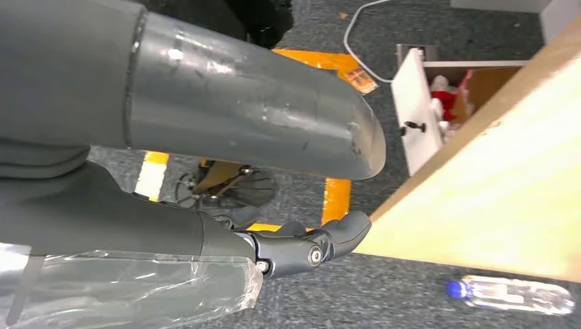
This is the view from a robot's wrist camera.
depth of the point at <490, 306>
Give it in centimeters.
59.4 cm, roughly.

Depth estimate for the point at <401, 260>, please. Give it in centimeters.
It's about 66.1 cm away.

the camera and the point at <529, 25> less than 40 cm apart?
No.

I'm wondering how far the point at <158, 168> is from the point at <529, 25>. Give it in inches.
Around 44.7 in.

